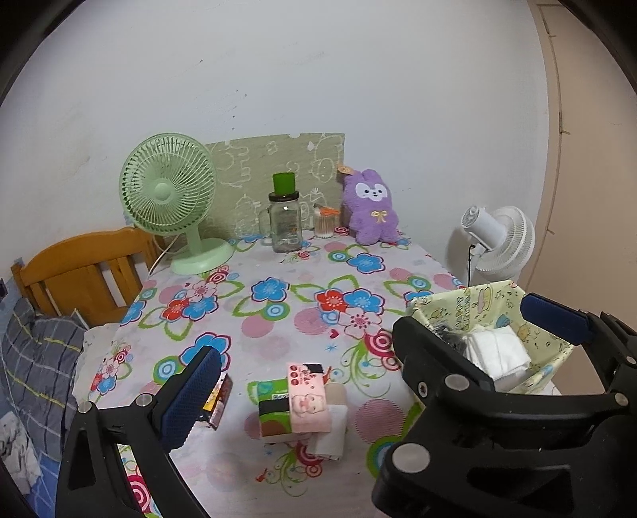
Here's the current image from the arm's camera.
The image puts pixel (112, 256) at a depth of 558 millimeters.
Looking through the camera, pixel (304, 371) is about 265 millimeters away.
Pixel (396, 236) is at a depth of 619 millimeters.
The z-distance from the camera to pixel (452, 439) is 43 millimeters.
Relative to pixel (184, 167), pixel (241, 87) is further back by 100 millimeters.
